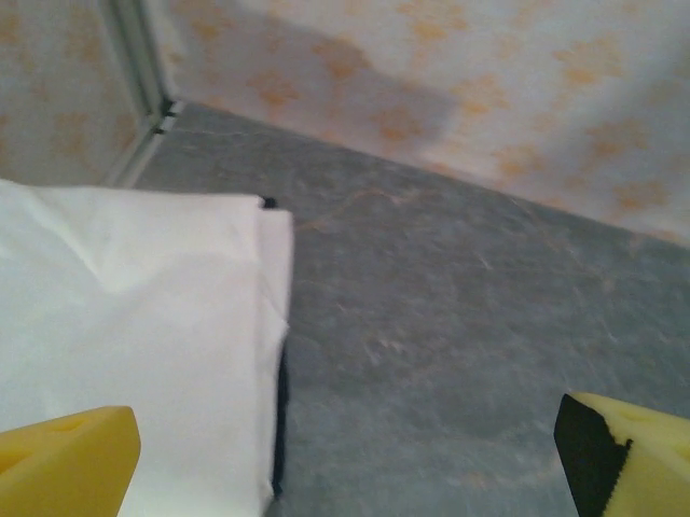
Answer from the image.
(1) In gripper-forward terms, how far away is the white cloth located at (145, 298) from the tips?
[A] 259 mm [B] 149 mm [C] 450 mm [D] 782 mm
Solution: [B]
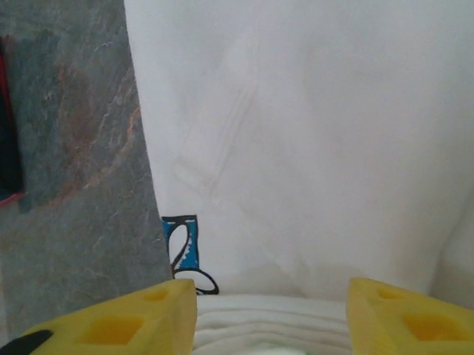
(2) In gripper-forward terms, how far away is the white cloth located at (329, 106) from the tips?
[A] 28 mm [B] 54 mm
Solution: [B]
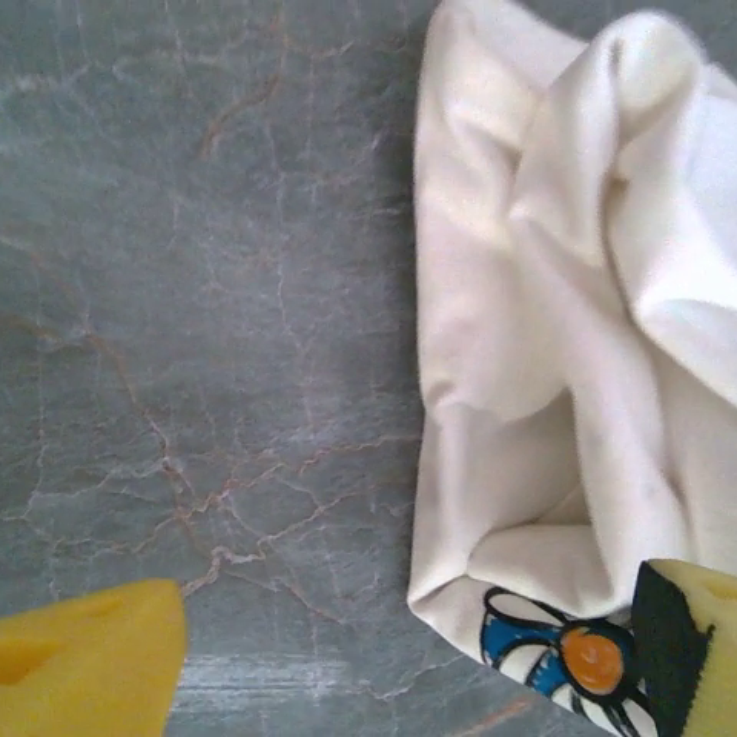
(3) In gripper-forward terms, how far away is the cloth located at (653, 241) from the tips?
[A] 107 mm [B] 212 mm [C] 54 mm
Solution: [C]
